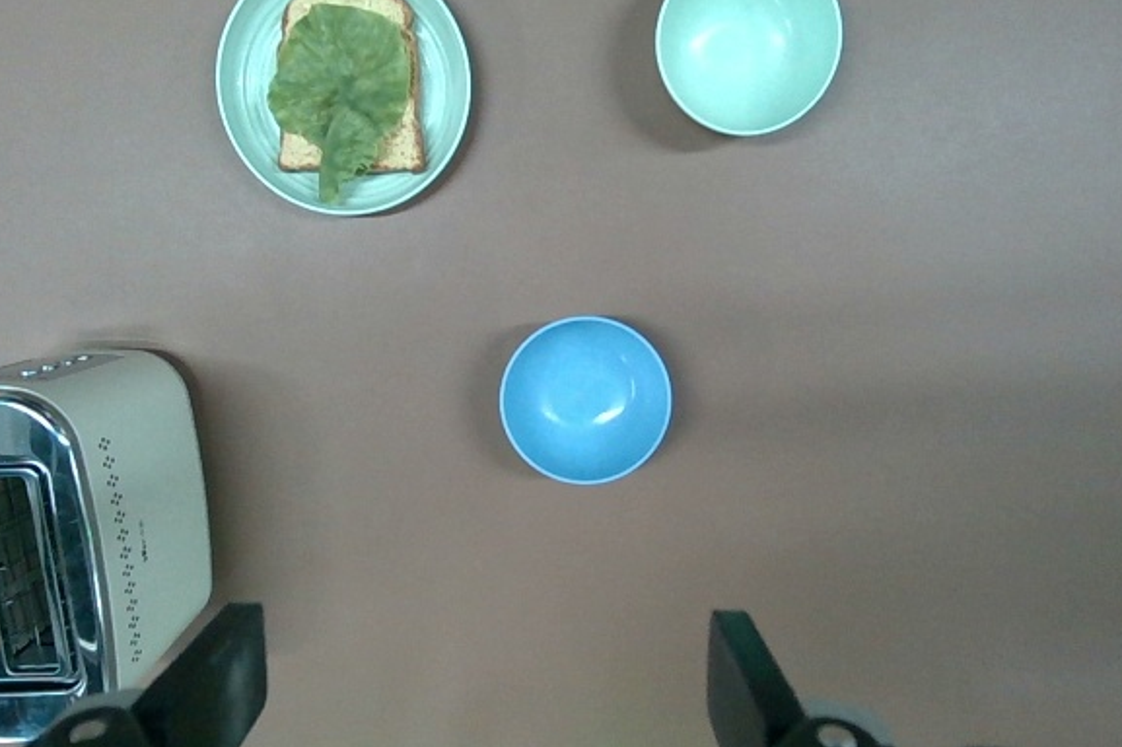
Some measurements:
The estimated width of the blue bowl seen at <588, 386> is 13.7 centimeters.
